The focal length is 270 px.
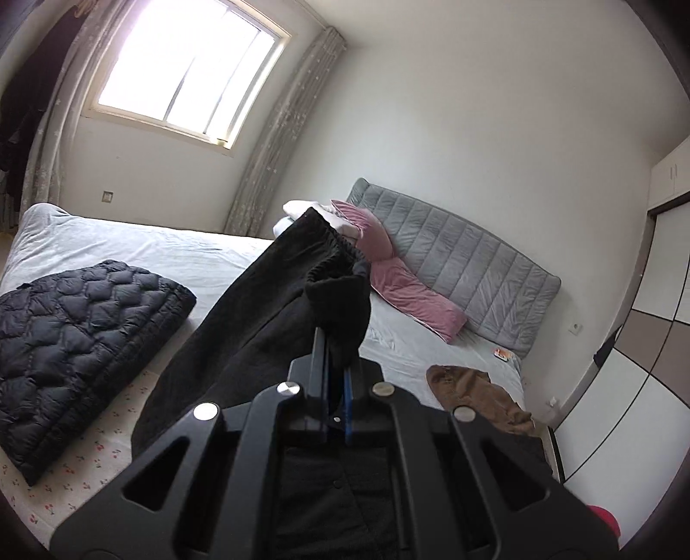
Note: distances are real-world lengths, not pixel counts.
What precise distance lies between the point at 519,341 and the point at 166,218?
2.789m

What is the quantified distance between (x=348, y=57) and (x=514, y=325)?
2952 millimetres

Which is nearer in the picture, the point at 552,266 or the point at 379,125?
the point at 552,266

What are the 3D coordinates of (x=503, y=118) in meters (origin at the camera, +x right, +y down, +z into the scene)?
(1.318, -1.234, 1.518)

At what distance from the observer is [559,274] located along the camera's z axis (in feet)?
4.503

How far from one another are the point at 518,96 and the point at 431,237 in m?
1.513

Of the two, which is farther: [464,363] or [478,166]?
[478,166]

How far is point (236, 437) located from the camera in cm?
6.3

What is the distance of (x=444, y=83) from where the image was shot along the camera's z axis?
1.718m

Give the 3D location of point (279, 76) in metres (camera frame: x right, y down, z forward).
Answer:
(-0.532, -1.865, 1.943)

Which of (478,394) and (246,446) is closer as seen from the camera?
(246,446)

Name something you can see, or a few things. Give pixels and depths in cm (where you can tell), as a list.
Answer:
- folded quilted jacket [73,340]
- bed [130,246]: 76.5 cm
- grey headboard [466,267]: 163.8 cm

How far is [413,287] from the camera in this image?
1.570 metres

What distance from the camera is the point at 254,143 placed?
217.2 cm

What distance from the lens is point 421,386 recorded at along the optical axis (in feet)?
2.623

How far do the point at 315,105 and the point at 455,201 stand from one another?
1707mm

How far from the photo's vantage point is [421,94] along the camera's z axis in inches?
72.03

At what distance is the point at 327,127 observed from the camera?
7.450 ft
